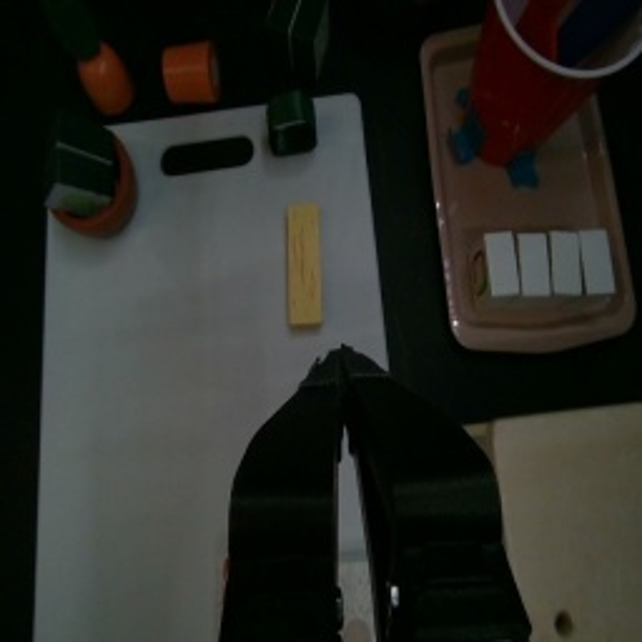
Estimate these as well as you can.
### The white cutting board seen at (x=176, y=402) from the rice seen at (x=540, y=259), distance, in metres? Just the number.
0.288

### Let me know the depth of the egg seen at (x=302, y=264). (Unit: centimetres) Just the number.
32.6

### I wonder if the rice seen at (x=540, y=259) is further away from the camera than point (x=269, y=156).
No

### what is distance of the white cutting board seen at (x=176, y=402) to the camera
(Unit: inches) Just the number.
12.2

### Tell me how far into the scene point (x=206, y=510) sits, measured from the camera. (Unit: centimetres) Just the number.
29.5

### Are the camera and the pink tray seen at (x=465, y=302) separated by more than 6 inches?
Yes

